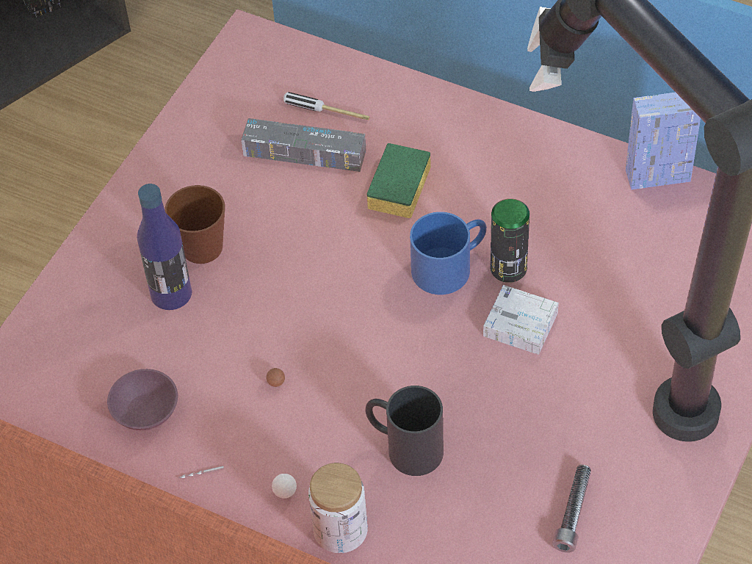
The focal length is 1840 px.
camera-to-bottle at column 162, row 252 distance (m) ... 2.52
viewer distance to the bowl at column 142, row 399 (m) ... 2.54
camera range to the can at column 510, row 240 (m) ... 2.55
closer: the jar at column 338, row 507 or pixel column 388, row 98 ... jar at column 338, row 507
depth of pixel column 311, row 507 (m) ... 2.32
pixel column 181, row 274 camera distance (m) ... 2.58
